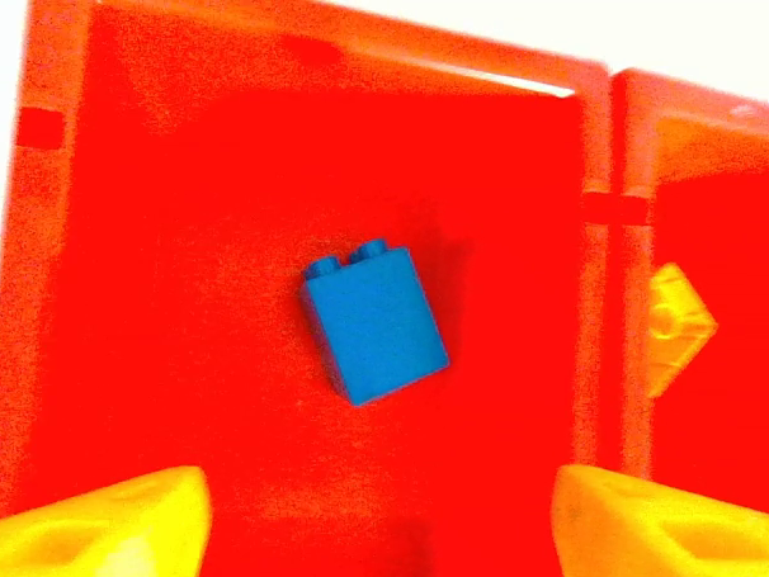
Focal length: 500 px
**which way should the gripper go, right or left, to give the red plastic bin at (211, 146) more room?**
right

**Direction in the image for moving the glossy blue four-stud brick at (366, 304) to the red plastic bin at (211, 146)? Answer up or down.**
up

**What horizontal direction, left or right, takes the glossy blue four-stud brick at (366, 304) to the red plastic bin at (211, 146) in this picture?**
left

